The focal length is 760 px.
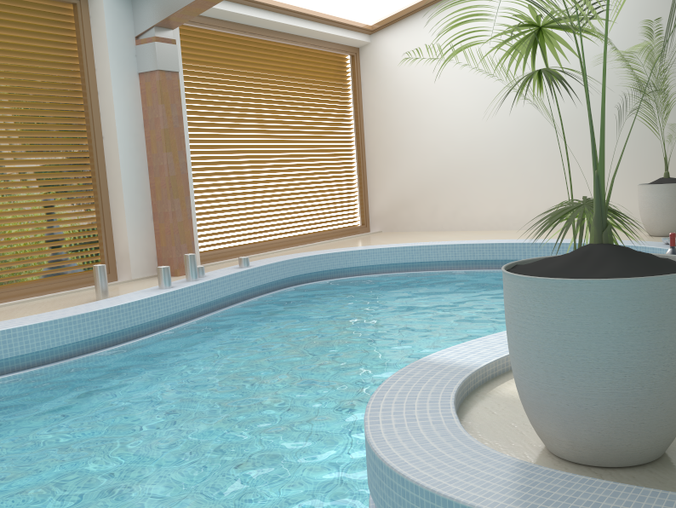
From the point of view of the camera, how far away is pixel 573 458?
2445 millimetres

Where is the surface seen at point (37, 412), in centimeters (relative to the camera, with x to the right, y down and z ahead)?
(-173, 92, 440)

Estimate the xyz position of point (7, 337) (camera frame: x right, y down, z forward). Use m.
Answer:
(-2.30, 0.59, 5.33)

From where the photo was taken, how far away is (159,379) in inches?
195

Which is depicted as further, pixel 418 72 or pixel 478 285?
pixel 418 72

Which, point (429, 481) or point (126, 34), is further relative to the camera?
point (126, 34)

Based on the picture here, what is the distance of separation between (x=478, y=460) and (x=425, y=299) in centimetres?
498

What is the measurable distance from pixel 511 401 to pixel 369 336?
2.71 meters

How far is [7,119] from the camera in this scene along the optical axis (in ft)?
24.6

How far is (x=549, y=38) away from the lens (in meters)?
3.69

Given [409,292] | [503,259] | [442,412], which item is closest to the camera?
[442,412]

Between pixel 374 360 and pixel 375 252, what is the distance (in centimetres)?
423

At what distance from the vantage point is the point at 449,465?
7.64 ft

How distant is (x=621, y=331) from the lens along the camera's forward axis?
7.29ft

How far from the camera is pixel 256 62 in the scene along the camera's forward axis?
34.7ft

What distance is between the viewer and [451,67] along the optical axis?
1155cm

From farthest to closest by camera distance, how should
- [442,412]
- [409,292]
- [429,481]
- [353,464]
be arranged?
[409,292]
[353,464]
[442,412]
[429,481]

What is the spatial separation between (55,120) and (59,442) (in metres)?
4.94

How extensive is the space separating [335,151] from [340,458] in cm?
933

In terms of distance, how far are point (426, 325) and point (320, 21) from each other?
6358mm

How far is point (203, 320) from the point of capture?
6.97 metres

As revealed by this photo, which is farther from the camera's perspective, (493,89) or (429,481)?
(493,89)

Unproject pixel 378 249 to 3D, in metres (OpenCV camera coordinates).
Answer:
(0.50, -0.06, 9.22)
